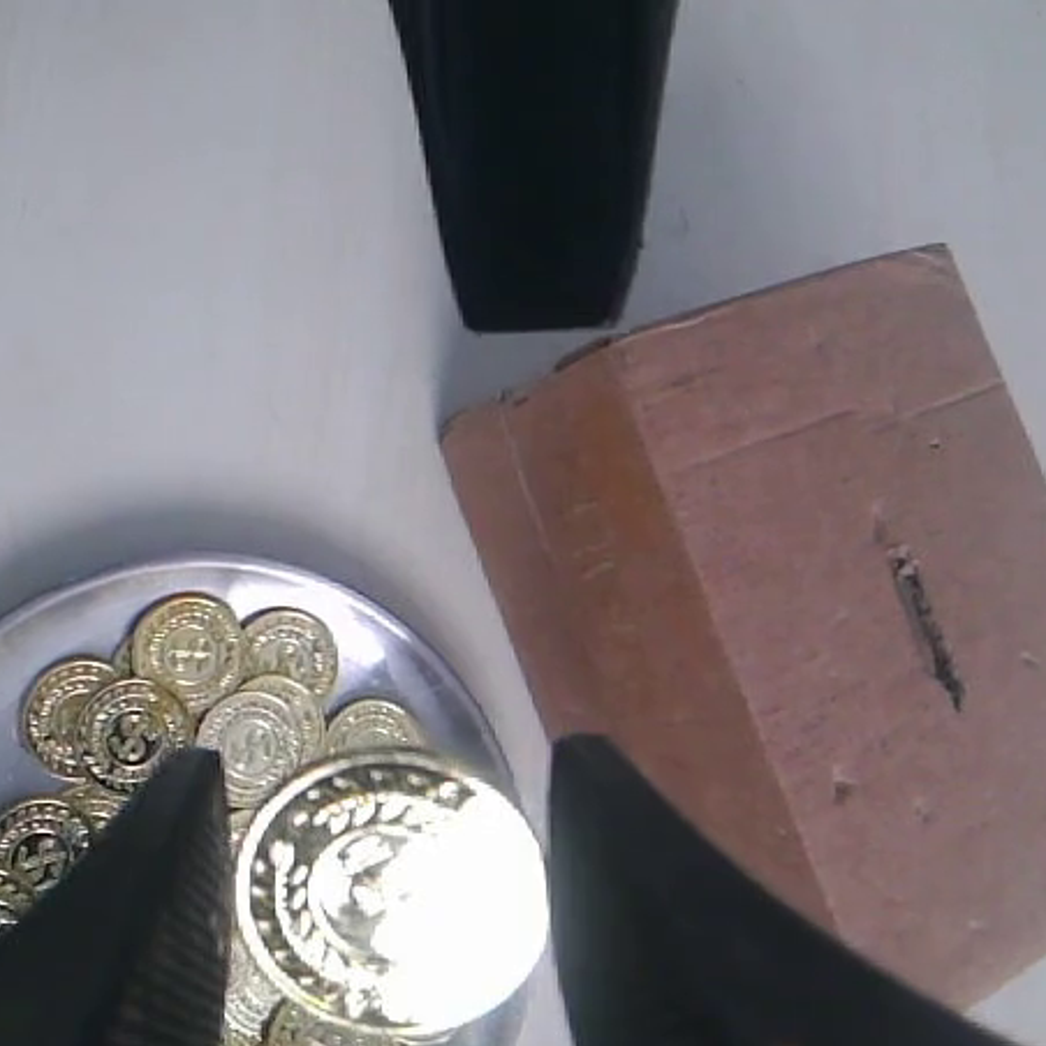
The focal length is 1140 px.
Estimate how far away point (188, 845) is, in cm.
9.7
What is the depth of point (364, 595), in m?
0.358
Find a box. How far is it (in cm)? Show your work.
Position in the image: (672, 558)
Endpoints: (676, 320), (967, 1006)
Size in the image = √((967 - 676)² + (1006 - 320)²) = 745 px
True size ≈ 19.1 cm
Distance = focal length · true size / size in the image = 1140 · 19.1 / 745 = 29.2 cm
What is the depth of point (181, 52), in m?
0.387
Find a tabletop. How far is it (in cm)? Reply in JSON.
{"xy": [96, 304], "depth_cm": 35.8}
